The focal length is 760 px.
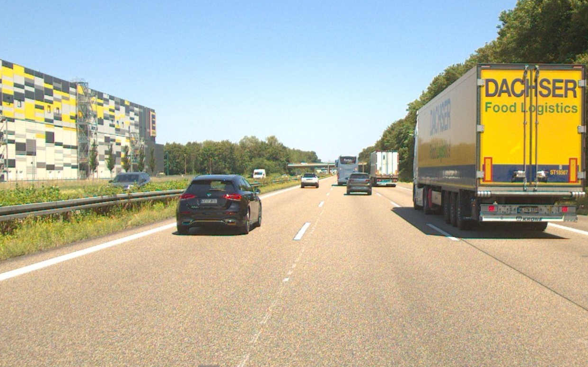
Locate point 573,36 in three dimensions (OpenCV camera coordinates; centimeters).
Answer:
(1925, -968, 5138)

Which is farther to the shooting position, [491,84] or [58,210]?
[58,210]

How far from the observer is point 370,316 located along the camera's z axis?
826cm

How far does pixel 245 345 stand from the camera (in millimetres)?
7074

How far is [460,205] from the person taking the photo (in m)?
21.4

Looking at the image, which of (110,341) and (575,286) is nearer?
(110,341)

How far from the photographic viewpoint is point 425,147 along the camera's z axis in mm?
28708

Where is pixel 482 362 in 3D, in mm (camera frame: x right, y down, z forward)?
(1533, 1397, 6156)

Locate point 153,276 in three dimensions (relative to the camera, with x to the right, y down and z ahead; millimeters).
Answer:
(-2074, 1319, 11562)

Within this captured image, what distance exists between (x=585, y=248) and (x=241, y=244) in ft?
23.7

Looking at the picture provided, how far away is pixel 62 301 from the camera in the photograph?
9362 millimetres

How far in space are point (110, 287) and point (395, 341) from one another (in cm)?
486

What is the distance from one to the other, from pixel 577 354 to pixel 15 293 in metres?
6.97

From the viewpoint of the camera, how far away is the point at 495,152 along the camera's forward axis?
54.1ft

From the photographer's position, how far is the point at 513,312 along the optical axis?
27.3 ft

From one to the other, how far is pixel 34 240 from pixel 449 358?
1173 centimetres

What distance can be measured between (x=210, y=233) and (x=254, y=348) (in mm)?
12798

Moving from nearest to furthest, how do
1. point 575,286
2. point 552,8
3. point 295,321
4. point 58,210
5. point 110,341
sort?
point 110,341 → point 295,321 → point 575,286 → point 58,210 → point 552,8

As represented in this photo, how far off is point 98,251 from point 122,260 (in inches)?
68.2

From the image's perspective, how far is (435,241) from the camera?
17249 mm

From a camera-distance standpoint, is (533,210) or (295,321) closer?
(295,321)

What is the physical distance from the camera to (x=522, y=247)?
615 inches

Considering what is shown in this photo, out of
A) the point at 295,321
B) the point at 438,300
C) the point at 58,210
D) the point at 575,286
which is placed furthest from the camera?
the point at 58,210
